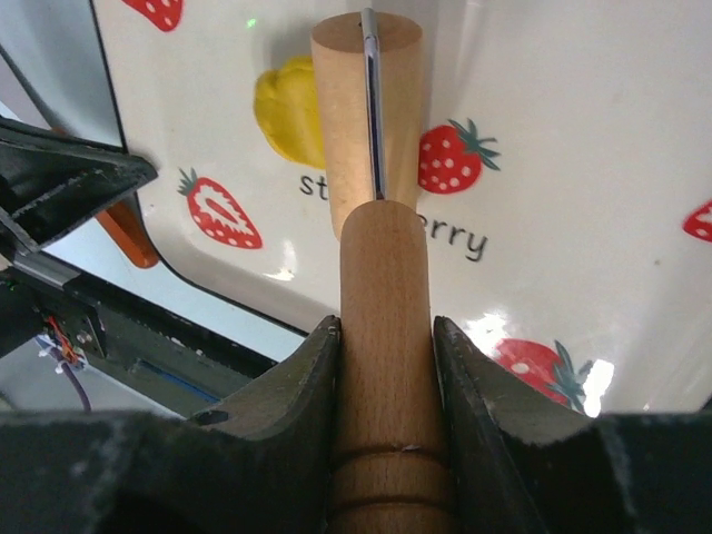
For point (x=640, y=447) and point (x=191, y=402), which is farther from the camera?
point (x=191, y=402)
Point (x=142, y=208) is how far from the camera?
Maybe 34.9 cm.
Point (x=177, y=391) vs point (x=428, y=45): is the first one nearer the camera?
nope
